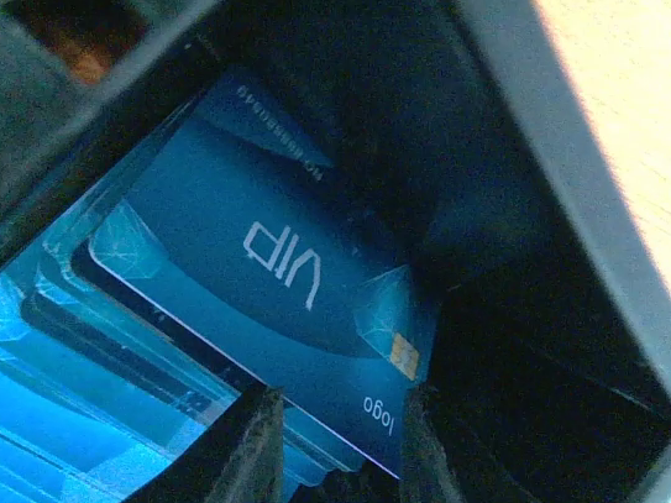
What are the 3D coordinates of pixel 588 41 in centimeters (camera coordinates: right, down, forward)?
(8.5, -7.0, 15.7)

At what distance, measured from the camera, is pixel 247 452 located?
0.07 meters

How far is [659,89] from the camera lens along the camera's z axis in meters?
0.18

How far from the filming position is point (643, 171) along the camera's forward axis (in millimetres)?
186

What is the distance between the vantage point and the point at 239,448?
0.07 meters

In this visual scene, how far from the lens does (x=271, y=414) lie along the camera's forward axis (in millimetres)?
80

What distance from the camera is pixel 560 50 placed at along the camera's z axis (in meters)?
0.15

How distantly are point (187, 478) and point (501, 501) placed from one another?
0.119 ft

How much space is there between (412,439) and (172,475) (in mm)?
41

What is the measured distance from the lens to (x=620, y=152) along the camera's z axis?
7.00 inches

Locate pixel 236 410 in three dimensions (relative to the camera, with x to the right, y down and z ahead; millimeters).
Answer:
(-15, 25, 77)

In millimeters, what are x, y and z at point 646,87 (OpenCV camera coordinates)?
(116, -61, 175)

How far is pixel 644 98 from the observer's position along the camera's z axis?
0.578ft

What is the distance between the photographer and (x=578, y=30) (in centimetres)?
15.4

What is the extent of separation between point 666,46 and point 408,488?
18.4cm
